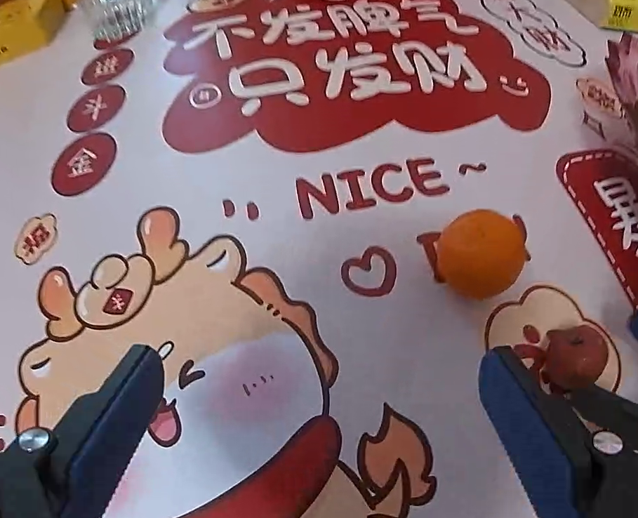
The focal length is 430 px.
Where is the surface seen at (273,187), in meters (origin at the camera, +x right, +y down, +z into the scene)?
(-0.028, -0.043, 0.258)

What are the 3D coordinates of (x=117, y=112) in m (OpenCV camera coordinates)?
(-0.162, -0.116, 0.305)

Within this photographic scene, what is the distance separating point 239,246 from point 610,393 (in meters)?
0.197

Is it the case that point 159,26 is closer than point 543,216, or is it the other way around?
point 543,216

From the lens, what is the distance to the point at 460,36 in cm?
35.6

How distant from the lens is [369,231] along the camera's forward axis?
9.46 inches

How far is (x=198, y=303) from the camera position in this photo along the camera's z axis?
0.716ft

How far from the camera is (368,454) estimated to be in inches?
7.00

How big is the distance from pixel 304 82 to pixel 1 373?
0.961ft

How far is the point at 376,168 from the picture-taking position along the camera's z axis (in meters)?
0.265

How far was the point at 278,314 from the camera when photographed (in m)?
0.215

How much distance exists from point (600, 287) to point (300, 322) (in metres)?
0.176

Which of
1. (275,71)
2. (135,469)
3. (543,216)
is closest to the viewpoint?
(135,469)

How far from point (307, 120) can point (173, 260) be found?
0.135m

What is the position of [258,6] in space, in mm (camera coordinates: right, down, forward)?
(-63, -261, 391)

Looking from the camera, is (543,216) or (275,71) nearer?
(543,216)

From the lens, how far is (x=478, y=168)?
26.4 centimetres

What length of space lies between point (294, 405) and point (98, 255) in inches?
5.70

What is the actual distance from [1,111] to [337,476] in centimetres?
43.0

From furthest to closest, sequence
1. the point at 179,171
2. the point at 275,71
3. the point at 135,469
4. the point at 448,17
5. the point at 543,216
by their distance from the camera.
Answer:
the point at 448,17 → the point at 275,71 → the point at 179,171 → the point at 543,216 → the point at 135,469

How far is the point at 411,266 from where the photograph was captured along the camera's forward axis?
227 mm

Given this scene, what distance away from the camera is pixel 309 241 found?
237mm
